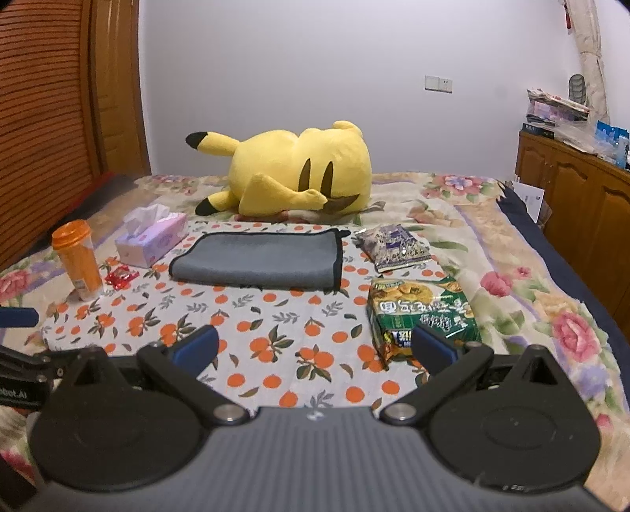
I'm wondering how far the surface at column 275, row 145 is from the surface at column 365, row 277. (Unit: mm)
439 mm
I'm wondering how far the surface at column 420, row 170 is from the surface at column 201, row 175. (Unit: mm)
1472 mm
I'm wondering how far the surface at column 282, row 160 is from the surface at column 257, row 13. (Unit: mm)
1401 mm
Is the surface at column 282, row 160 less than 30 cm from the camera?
no
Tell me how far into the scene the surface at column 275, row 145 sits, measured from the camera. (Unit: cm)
71.4 cm
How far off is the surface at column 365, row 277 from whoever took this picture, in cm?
49.0 cm
